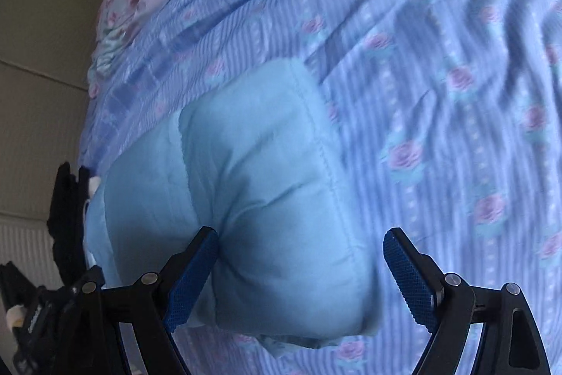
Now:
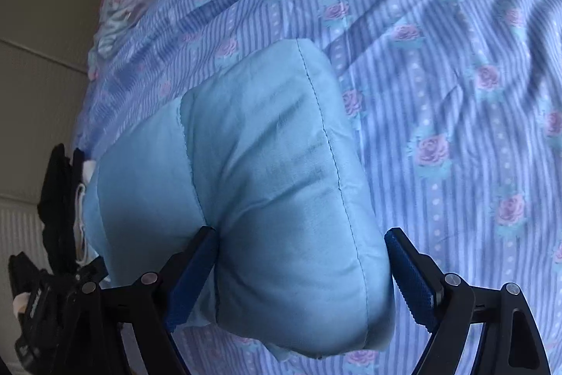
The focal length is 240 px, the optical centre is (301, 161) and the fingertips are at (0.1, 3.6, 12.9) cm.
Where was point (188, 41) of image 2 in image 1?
[180, 60]
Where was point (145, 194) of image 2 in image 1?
[144, 201]
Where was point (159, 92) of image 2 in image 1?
[156, 111]
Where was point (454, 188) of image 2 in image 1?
[429, 190]
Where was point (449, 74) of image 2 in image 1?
[421, 79]
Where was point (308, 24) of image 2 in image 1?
[286, 40]
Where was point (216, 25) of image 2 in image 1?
[204, 44]
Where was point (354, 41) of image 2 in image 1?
[329, 54]
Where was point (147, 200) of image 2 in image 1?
[147, 207]
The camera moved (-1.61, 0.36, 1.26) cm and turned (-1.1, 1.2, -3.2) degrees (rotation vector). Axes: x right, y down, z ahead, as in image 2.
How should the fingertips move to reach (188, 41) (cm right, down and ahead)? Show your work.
In image 1: (180, 60)
Lens distortion: too large to triangulate
Estimated depth ≈ 22.9 cm
Right of the camera ≈ -13.0 cm
Down from the camera ≈ -13.9 cm
From the fingertips = (right, down, depth) − fingertips = (-13.0, -13.9, 22.9) − (0.1, 3.6, 12.9) = (-13.1, -17.5, 10.0) cm
If I closed now, would that point be between the fingertips? no
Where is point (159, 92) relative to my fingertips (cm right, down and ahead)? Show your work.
In image 1: (156, 111)
Lens distortion: too large to triangulate
Estimated depth ≈ 23.9 cm
Right of the camera ≈ -16.8 cm
Down from the camera ≈ -8.1 cm
From the fingertips = (right, down, depth) − fingertips = (-16.8, -8.1, 23.9) − (0.1, 3.6, 12.9) = (-16.9, -11.7, 11.0) cm
If I closed now, would that point be between the fingertips? no
